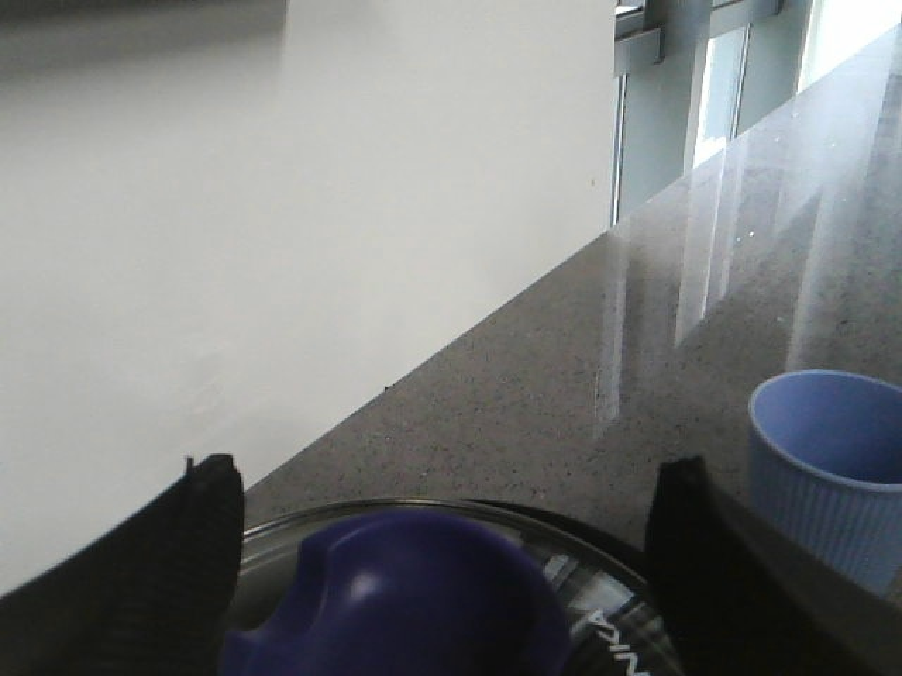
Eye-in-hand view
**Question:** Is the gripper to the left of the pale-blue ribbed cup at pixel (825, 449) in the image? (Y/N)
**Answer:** Y.

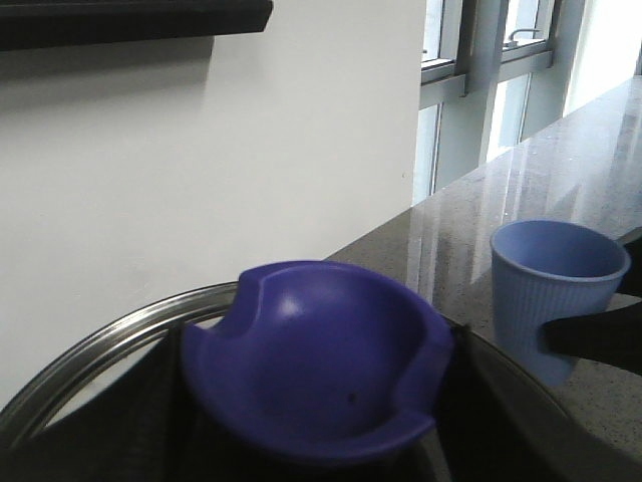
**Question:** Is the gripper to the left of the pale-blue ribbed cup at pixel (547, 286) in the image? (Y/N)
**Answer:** Y.

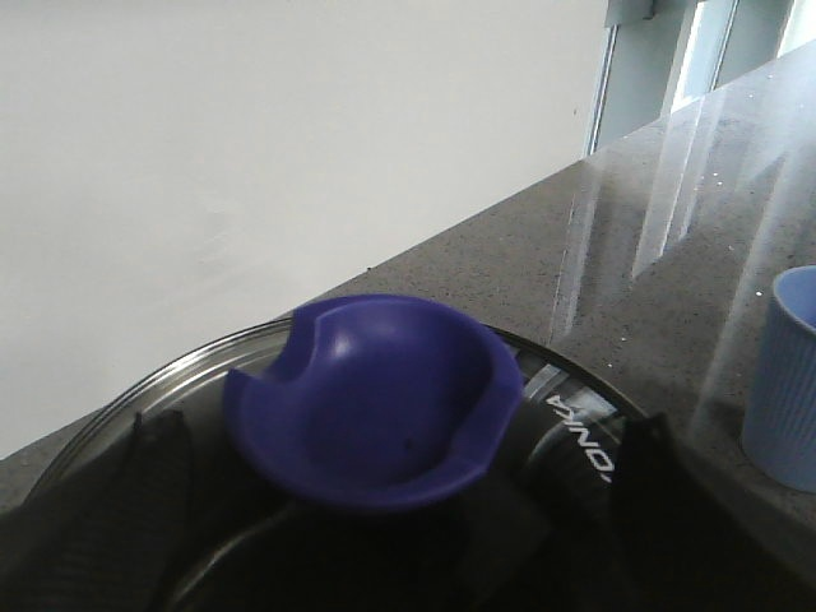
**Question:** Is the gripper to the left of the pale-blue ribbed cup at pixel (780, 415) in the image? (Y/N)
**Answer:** Y.

